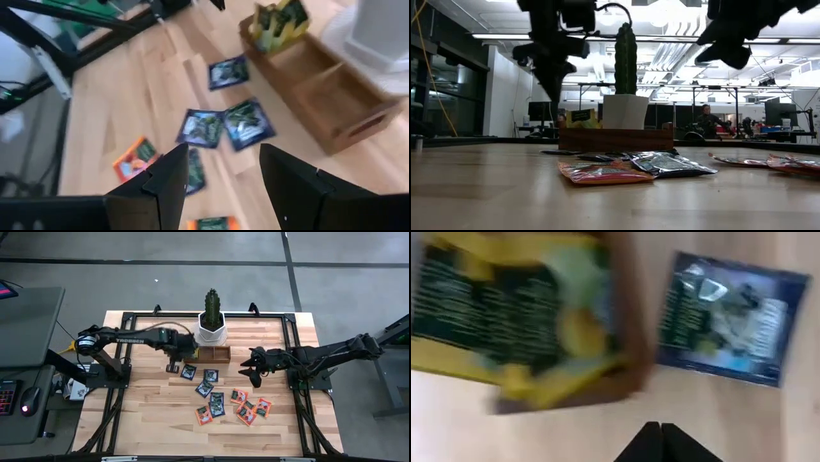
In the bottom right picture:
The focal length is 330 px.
direct distance the yellow sachet at (501, 319)–the blue sachet at (730, 318) (centimeters) = 12
object width the blue sachet at (730, 318) (centimeters) = 7
